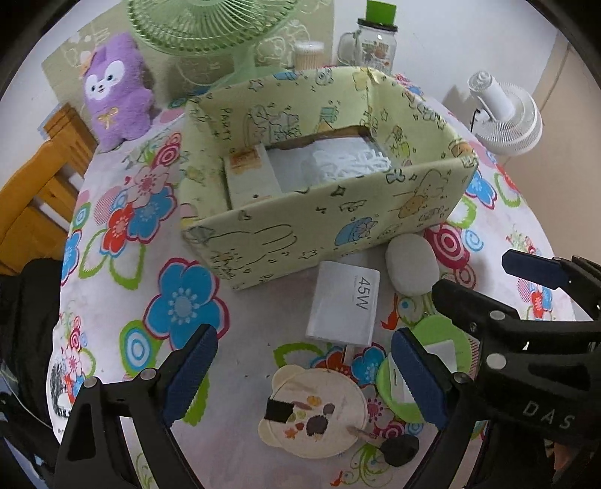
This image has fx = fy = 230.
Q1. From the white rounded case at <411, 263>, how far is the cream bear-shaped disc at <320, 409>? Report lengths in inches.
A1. 5.3 inches

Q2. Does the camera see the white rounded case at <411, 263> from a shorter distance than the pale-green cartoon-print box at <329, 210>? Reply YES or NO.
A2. NO

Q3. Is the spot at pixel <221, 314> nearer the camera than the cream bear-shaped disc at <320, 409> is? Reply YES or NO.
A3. NO

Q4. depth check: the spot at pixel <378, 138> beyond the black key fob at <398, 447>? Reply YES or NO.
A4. YES

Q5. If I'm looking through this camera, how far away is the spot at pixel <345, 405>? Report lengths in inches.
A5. 5.6 inches

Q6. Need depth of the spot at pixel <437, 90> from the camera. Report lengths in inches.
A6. 19.4 inches

